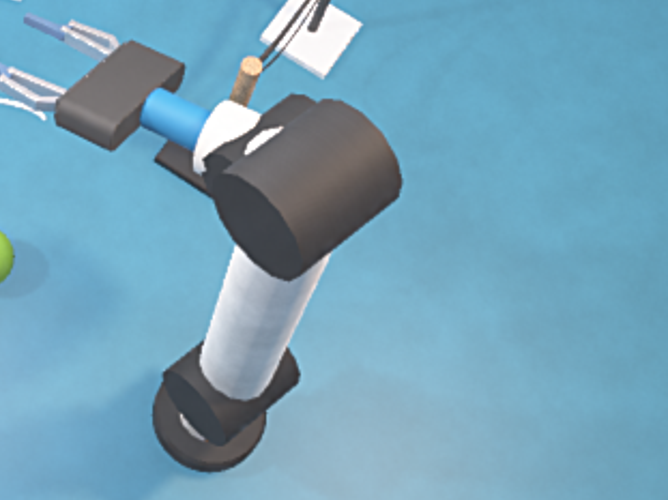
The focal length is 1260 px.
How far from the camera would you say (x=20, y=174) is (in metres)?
1.52

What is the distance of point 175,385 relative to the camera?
130.2 cm

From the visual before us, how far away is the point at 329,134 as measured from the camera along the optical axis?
3.066 ft

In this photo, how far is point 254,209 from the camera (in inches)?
36.41

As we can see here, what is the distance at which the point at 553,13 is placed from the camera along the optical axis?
1.82 metres

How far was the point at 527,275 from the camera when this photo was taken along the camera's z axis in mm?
1645

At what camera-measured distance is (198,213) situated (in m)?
1.56

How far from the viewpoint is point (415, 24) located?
1759mm

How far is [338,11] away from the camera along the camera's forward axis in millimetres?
1718
